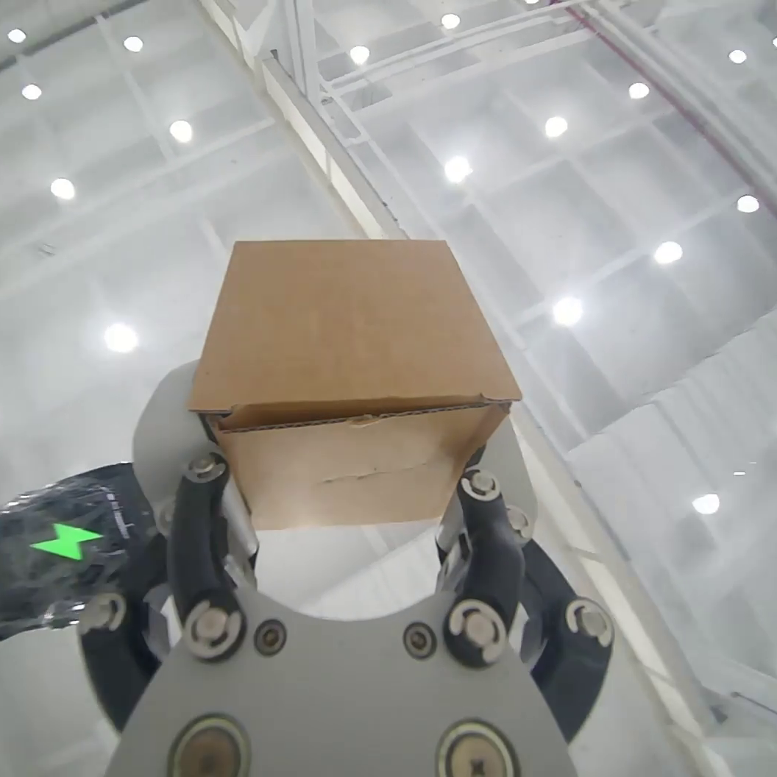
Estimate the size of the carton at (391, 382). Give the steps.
True size ≈ 8.0 cm
Endpoints: (193, 387), (514, 380)
Size in the image = sqrt((514 - 193)^2 + (387 - 380)^2) = 321 px
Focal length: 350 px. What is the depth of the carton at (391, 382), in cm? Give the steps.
Depth = focal length * true size / size in the image = 350 * 8.0 / 321 = 8.7 cm
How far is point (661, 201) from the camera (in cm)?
502.1
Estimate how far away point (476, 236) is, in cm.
542.0
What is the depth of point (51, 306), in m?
4.554
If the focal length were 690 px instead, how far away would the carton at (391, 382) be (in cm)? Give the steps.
Depth = focal length * true size / size in the image = 690 * 8.0 / 321 = 17.2 cm
